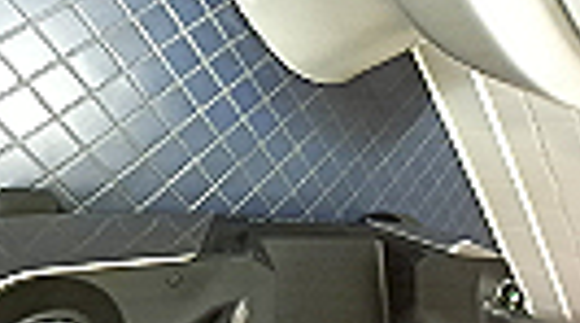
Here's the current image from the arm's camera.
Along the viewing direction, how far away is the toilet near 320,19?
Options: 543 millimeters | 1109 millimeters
543 millimeters
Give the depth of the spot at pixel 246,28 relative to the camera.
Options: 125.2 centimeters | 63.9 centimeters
63.9 centimeters
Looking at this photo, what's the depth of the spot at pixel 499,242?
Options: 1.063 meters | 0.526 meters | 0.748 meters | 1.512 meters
1.063 meters
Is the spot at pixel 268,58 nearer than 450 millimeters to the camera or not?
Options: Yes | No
No
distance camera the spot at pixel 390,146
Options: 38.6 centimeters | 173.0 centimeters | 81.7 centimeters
81.7 centimeters
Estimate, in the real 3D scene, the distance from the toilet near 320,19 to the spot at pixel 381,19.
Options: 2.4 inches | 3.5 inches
3.5 inches
